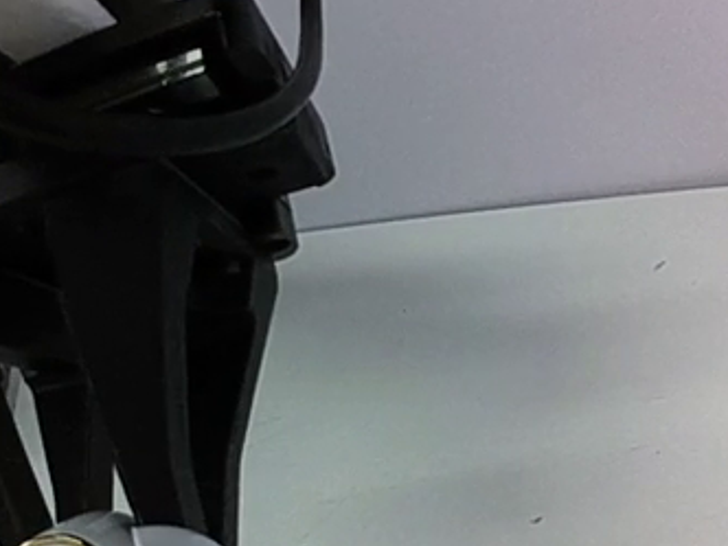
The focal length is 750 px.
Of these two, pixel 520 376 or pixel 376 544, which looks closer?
pixel 376 544

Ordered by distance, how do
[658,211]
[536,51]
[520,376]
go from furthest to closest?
[658,211] → [536,51] → [520,376]

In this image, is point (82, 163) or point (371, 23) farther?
point (371, 23)

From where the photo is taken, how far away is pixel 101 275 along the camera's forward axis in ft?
0.370

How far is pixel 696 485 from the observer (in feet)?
1.435

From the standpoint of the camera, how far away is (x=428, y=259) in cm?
59.7

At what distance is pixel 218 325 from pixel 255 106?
51mm

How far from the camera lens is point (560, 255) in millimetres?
597

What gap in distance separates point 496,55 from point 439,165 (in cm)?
10.5

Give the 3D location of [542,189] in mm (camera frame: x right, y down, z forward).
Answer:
(155, -73, 640)

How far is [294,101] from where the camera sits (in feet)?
0.425

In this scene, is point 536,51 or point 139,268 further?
point 536,51

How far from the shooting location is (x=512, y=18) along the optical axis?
0.525 meters

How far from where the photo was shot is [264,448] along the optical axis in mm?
474

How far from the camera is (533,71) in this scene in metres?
0.559

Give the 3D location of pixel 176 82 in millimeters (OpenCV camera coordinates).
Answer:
(-30, -31, 118)

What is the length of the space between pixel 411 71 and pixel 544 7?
11.1 cm

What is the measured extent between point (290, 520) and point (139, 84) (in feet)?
1.198

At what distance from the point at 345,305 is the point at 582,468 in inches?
8.36

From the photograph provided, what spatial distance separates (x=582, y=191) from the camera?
64.8 cm

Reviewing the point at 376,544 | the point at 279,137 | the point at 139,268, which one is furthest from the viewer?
the point at 376,544

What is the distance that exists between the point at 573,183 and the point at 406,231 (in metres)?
0.155

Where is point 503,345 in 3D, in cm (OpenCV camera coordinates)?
(10.0, 5.1, 53.2)
